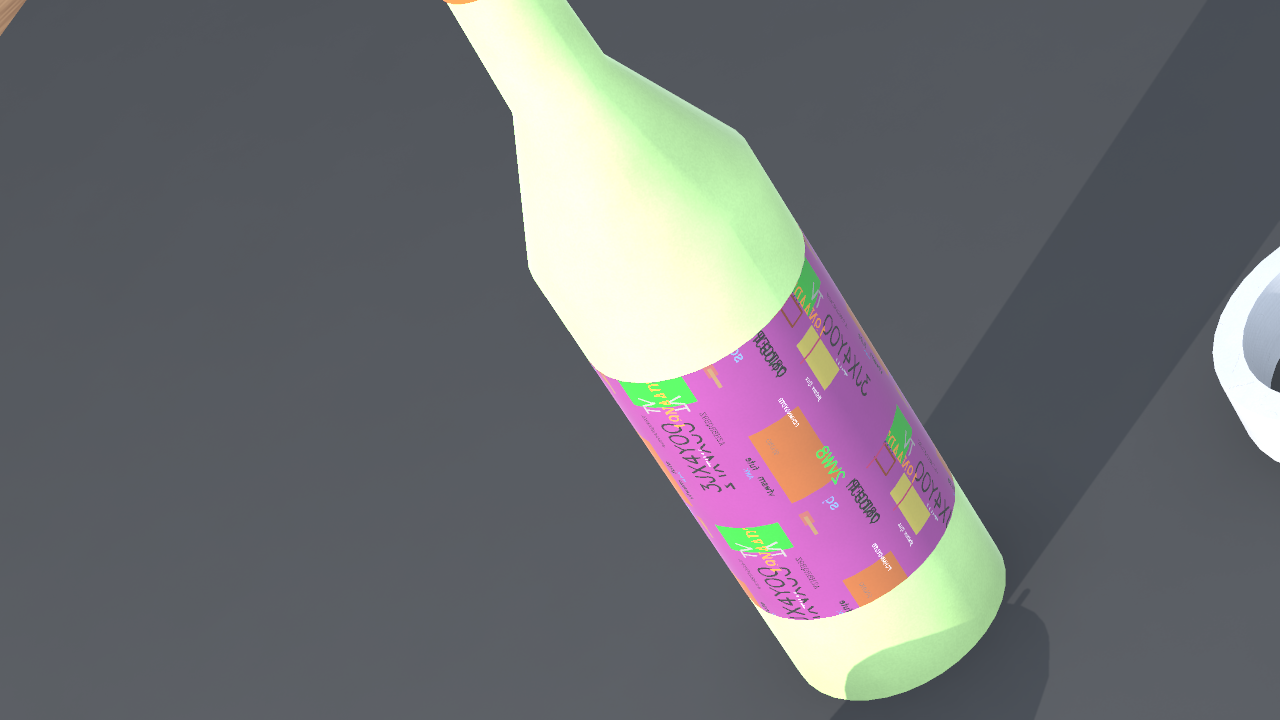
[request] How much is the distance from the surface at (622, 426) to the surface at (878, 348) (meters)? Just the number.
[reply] 0.10
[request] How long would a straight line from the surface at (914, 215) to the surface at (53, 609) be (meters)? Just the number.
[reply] 0.36
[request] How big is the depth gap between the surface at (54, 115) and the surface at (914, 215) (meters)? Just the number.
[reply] 0.35
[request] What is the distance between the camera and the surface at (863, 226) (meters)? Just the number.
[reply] 1.53
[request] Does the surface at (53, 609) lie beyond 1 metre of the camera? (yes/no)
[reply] Yes
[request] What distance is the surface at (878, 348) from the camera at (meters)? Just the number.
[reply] 1.47
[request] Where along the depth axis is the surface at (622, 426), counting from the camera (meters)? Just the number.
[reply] 1.51
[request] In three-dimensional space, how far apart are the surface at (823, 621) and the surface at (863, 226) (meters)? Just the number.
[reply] 0.24
